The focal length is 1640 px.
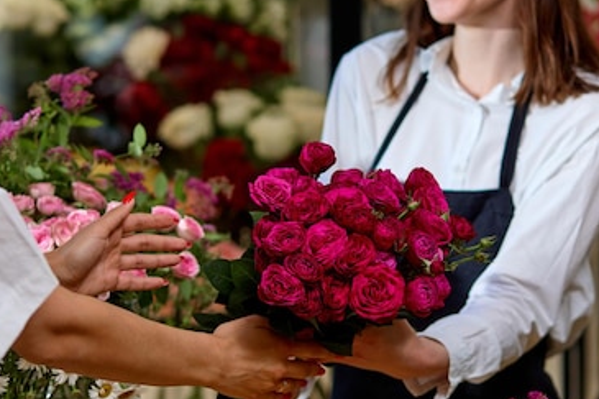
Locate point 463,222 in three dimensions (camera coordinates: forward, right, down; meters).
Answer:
(1.99, 0.20, 0.03)

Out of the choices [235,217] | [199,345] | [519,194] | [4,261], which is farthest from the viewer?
[235,217]

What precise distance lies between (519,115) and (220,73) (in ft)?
5.91

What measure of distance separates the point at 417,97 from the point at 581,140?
32 centimetres

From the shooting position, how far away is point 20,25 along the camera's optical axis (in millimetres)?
4375

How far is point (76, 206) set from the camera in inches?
82.3

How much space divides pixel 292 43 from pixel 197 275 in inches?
80.8

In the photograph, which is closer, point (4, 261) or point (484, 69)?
point (4, 261)

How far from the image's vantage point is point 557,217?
2445mm

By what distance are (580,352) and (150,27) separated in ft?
4.61

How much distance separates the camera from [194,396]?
414cm

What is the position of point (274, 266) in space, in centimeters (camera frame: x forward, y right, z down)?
(184, -3, 8)

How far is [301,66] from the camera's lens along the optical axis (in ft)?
13.9

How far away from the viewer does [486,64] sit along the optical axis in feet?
8.73

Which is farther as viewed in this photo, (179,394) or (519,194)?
(179,394)

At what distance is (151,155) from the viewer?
2.14 metres

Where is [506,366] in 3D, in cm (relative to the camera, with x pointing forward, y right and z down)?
(248, 31, 25)

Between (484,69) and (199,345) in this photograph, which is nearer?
(199,345)

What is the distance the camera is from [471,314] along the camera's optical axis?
236 centimetres

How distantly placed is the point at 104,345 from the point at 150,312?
0.55 m

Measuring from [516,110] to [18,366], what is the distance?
3.37 ft

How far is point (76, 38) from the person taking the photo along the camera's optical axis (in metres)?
4.35

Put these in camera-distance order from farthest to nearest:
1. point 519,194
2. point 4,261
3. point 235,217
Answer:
1. point 235,217
2. point 519,194
3. point 4,261
